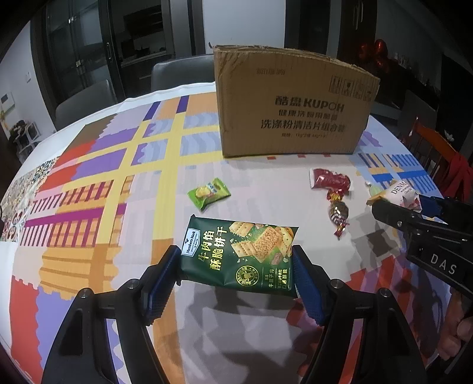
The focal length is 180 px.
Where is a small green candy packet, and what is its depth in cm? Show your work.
Position in the image: (209, 192)
Edges: (192, 202), (225, 184)
Size in the image = sqrt((225 - 192)^2 + (202 - 184)^2) = 38 px
True size ≈ 4.6 cm
Distance = focal length * true size / size in the image = 180 * 4.6 / 38 = 21.8 cm
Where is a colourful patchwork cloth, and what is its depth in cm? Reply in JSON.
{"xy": [118, 177], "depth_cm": 24.9}
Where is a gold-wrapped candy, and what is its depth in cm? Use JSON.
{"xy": [338, 213], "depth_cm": 17.9}
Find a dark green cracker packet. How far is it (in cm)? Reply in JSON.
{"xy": [241, 255], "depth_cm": 11.0}
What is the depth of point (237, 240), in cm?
11.6
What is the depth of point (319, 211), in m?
0.20
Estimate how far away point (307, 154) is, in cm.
26.9
